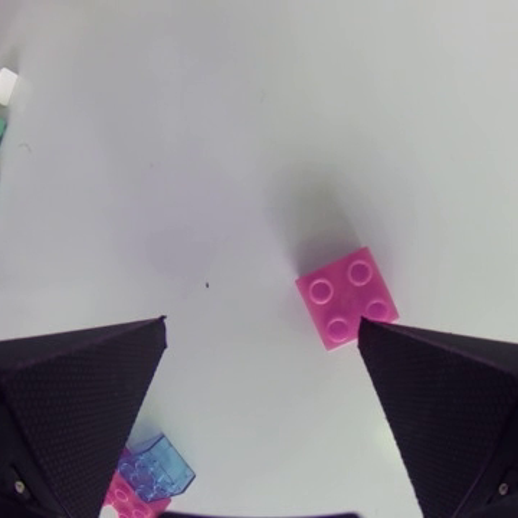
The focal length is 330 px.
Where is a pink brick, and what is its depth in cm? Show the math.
Position in the image: (344, 289)
Endpoints: (310, 316), (383, 282)
Size in the image = √((383 - 310)² + (316 - 282)²) = 81 px
Actual size ≈ 3.2 cm
Depth = focal length · actual size / size in the image = 330 · 3.2 / 81 = 13.0 cm
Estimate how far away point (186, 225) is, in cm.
15.4
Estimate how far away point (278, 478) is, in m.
0.137
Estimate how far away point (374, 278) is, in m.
0.123
